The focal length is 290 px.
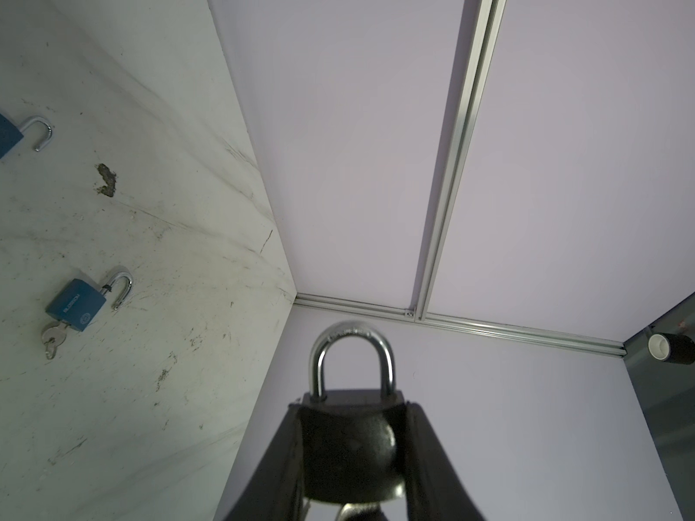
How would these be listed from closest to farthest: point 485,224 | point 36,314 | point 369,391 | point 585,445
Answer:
point 369,391 → point 36,314 → point 485,224 → point 585,445

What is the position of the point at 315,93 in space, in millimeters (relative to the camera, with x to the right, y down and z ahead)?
(-54, -264, 496)

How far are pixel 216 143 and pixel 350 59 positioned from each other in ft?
0.797

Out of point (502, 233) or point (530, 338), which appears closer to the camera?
point (502, 233)

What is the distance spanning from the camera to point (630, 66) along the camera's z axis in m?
0.366

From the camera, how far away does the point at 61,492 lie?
30.6 centimetres

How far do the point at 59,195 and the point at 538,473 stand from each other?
0.941 meters

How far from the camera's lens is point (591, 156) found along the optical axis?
0.456 meters

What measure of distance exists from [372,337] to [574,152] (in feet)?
1.781

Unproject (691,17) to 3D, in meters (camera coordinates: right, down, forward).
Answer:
(0.398, -0.263, 0.323)

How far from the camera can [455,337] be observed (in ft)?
2.823

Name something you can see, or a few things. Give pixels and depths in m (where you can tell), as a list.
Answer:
- padlock [349, 446]: 0.087 m
- shiny chrome U-shaped shackle [353, 352]

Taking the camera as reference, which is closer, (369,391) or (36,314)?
(369,391)

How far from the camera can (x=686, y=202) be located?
47.6cm

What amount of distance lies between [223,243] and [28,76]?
30.2 centimetres

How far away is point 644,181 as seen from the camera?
0.465m

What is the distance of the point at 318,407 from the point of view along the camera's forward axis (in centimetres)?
8.9

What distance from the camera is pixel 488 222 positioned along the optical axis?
590 millimetres
